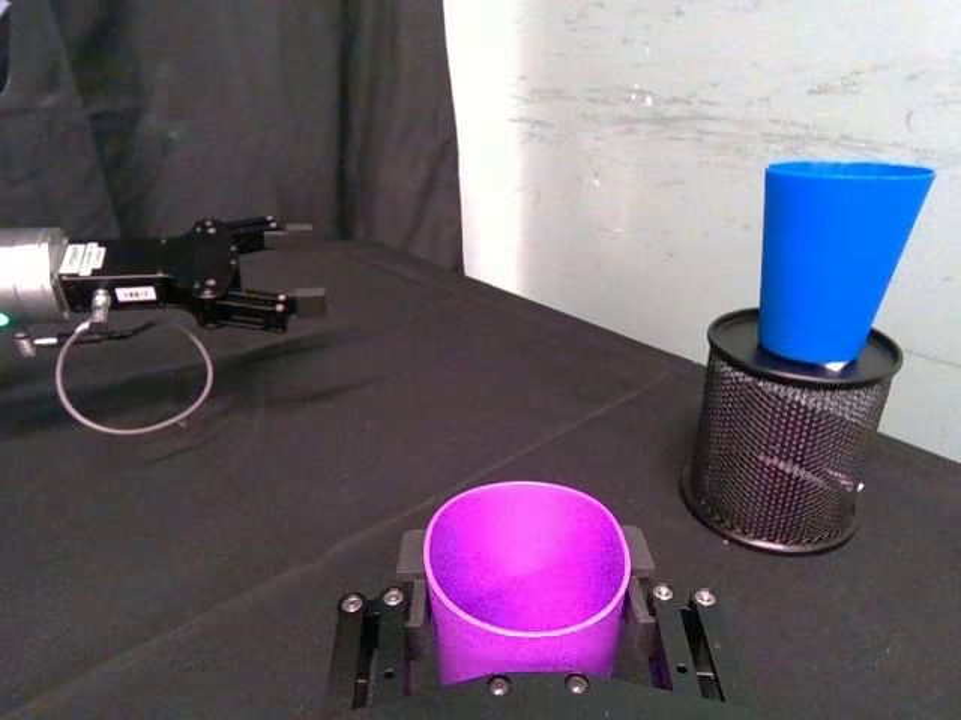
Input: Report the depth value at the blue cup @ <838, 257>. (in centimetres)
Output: 23.8cm
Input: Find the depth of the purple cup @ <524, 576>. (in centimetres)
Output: 17.5cm
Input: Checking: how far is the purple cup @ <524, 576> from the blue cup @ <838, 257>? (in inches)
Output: 7.1in
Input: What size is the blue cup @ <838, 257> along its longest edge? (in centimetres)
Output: 9.6cm
